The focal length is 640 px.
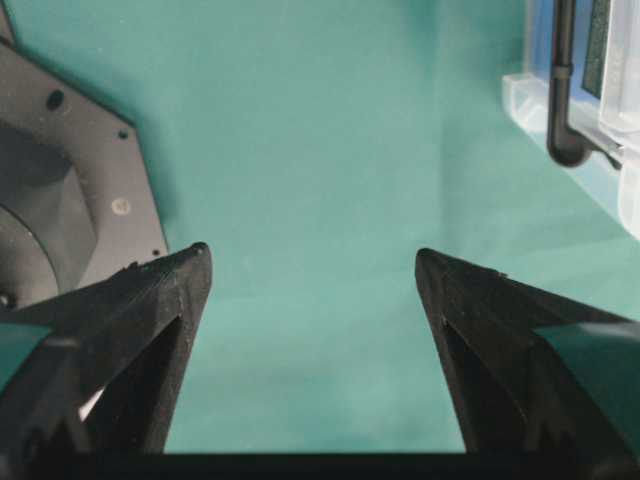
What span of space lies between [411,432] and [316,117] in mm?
294

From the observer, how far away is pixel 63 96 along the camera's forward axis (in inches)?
14.38

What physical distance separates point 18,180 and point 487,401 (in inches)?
12.56

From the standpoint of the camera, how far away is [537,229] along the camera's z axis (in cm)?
46.5

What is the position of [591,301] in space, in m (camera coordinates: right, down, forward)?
(0.212, 0.062, 0.501)

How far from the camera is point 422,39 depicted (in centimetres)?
39.3

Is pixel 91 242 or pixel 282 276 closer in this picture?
pixel 91 242

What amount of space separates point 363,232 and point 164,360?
0.320 m

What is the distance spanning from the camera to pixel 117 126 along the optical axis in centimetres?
37.7

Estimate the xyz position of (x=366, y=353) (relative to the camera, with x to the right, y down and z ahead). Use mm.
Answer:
(38, 102, 500)

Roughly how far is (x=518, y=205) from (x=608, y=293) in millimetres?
117

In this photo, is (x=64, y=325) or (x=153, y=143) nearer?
(x=64, y=325)

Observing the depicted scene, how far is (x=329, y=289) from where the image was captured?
469 millimetres

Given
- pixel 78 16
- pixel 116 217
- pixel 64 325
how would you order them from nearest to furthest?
pixel 64 325 → pixel 78 16 → pixel 116 217

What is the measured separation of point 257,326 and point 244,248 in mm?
68

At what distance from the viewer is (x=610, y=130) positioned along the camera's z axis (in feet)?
0.834

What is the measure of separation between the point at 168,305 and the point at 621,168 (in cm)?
22.1

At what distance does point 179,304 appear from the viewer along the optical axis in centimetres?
14.0

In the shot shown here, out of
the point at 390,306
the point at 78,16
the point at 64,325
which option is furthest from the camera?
the point at 390,306

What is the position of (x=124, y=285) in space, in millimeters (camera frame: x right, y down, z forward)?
(-38, 12, 127)

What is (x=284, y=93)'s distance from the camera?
1.307 feet

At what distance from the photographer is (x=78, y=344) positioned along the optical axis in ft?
0.315

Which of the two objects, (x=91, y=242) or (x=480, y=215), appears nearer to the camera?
(x=91, y=242)
